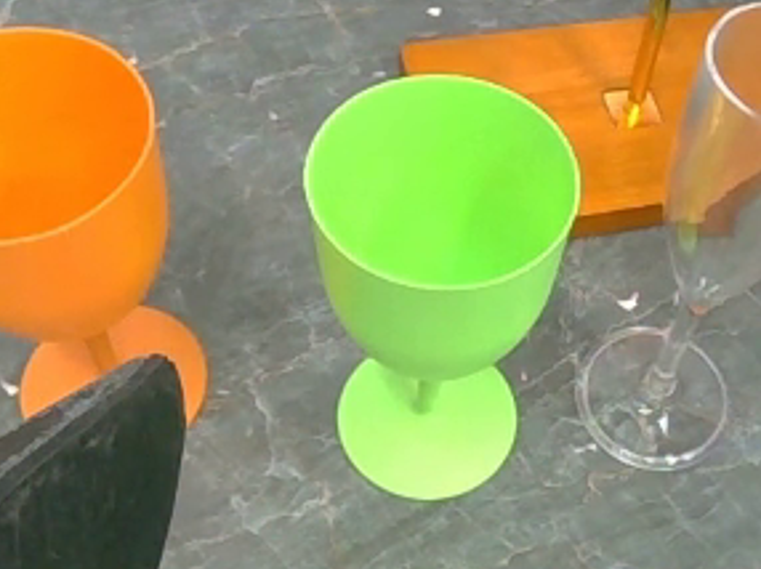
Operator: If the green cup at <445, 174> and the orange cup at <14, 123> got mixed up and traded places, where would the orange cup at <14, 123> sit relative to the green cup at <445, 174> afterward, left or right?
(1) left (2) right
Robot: 2
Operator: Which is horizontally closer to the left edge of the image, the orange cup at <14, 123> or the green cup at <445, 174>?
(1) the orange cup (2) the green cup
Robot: 1
